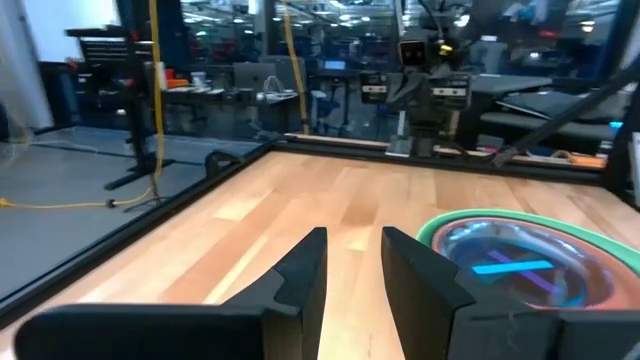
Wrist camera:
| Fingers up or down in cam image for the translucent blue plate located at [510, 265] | Down |
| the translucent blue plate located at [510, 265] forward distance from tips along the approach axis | 0.195 m |
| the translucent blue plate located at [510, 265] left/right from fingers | Right 0.188 m |
